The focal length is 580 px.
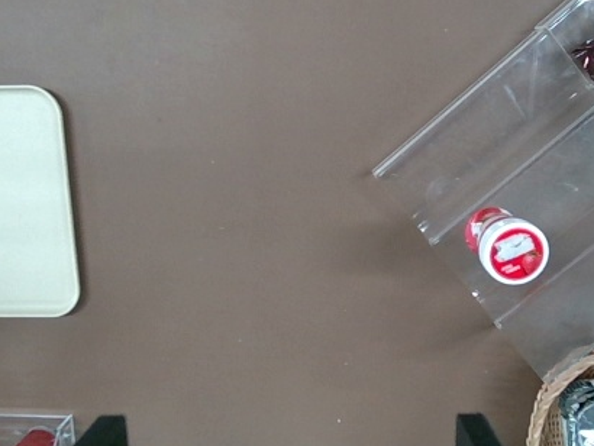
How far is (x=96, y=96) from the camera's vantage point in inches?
23.86

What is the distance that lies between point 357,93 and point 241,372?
1.101ft

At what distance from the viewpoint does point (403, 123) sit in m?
0.58

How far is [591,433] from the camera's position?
1.773 feet

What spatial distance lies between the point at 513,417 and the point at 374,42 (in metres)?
0.45

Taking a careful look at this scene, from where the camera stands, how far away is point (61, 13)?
1.940 ft

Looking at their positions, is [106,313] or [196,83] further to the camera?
[106,313]

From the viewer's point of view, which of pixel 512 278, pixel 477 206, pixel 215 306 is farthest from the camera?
pixel 215 306

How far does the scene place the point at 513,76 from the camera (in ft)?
1.84

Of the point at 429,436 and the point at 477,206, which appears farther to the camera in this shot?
the point at 429,436

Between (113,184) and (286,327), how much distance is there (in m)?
0.24

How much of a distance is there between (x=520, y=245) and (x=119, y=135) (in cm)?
41.5

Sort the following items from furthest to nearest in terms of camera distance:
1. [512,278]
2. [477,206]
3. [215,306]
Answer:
[215,306] → [477,206] → [512,278]

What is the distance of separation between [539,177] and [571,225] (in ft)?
0.21

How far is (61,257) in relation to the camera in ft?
2.11

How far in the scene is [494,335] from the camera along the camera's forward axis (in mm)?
624

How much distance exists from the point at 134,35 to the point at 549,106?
0.42 meters

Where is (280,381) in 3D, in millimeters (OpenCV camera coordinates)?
(-19, 181, 656)

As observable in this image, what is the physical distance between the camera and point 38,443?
2.128ft

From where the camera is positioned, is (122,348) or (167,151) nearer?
(167,151)

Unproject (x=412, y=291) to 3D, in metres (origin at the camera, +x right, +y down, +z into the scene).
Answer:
(0.125, 0.075, 0.620)

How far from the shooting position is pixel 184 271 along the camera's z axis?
2.092 ft

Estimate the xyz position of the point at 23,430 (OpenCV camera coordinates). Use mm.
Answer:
(-314, 240, 690)
